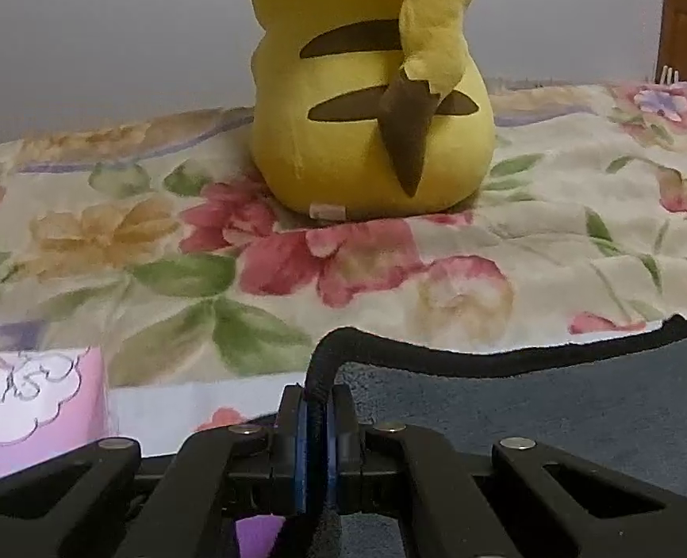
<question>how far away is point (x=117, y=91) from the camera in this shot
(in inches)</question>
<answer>53.9</answer>
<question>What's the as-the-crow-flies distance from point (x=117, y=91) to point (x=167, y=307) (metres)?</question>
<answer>1.161</answer>
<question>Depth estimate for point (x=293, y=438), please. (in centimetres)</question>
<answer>10.6</answer>
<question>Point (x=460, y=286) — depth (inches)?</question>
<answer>17.6</answer>
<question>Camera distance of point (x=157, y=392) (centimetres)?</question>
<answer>31.1</answer>
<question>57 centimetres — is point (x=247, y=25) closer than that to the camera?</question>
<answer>no</answer>
